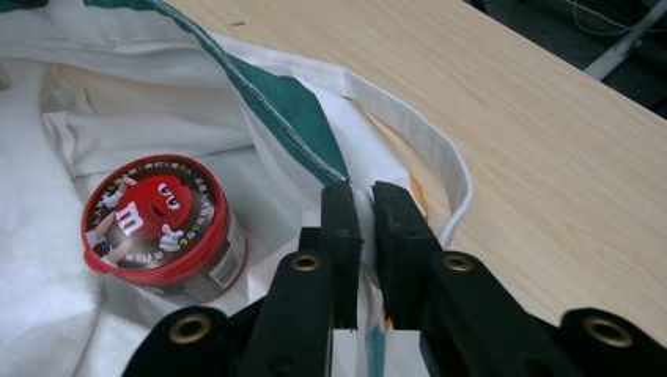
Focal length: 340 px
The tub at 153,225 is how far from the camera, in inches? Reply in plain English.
Looking through the camera, the tub at 153,225 is about 6.1 inches away.
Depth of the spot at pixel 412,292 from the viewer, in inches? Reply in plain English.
From the viewpoint of this photo, the spot at pixel 412,292 is 3.1 inches away.
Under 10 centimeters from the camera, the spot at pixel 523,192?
No
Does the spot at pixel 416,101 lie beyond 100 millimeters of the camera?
Yes
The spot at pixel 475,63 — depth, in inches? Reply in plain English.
The depth of the spot at pixel 475,63 is 13.2 inches.
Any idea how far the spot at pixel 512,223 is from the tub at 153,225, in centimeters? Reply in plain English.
The distance separating the spot at pixel 512,223 and the tub at 153,225 is roughly 23.5 centimeters.
